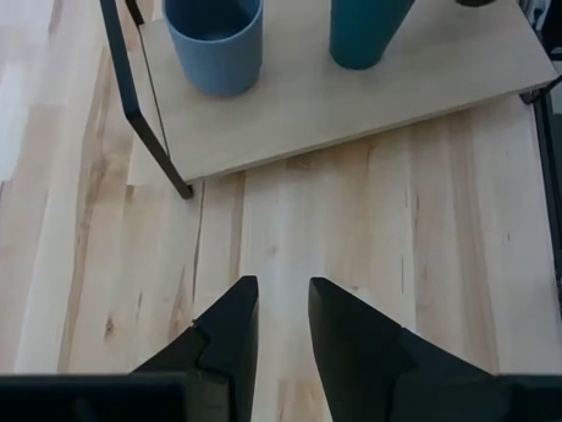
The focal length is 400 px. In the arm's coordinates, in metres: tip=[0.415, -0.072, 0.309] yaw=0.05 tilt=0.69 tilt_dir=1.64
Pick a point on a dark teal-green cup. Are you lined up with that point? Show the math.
Dark teal-green cup: pixel (368, 20)
Going straight down, the gripper lands at: (264, 346)
Error right in the picture ≈ 0.092 m
Error up in the picture ≈ 0.261 m
Picture right, in the arm's axes = (cos(yaw), sin(yaw)) = (cos(0.05), sin(0.05)) = (0.999, 0.050)
Picture up, in the arm's axes = (-sin(yaw), cos(yaw)) = (-0.050, 0.999)
Move = error right * picture right + error up * picture up = 0.092 * (0.999, 0.050) + 0.261 * (-0.050, 0.999) = (0.079, 0.265) m
Target = tip + move = (0.415, -0.072) + (0.079, 0.265) = (0.494, 0.193) m
Distance to move = sqrt(0.079^2 + 0.265^2) = 0.277 m
Lined up (within 0.02 m)? 0.277 >= 0.02, so no
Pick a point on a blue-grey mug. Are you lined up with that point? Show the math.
Blue-grey mug: pixel (215, 26)
Going straight down, the gripper lands at: (264, 346)
Error right in the picture ≈ -0.046 m
Error up in the picture ≈ 0.306 m
Picture right, in the arm's axes = (cos(yaw), sin(yaw)) = (cos(0.05), sin(0.05)) = (0.999, 0.050)
Picture up, in the arm's axes = (-sin(yaw), cos(yaw)) = (-0.050, 0.999)
Move = error right * picture right + error up * picture up = -0.046 * (0.999, 0.050) + 0.306 * (-0.050, 0.999) = (-0.061, 0.303) m
Target = tip + move = (0.415, -0.072) + (-0.061, 0.303) = (0.354, 0.231) m
Distance to move = sqrt((-0.061)^2 + 0.303^2) = 0.309 m
Lined up (within 0.02 m)? 0.309 >= 0.02, so no
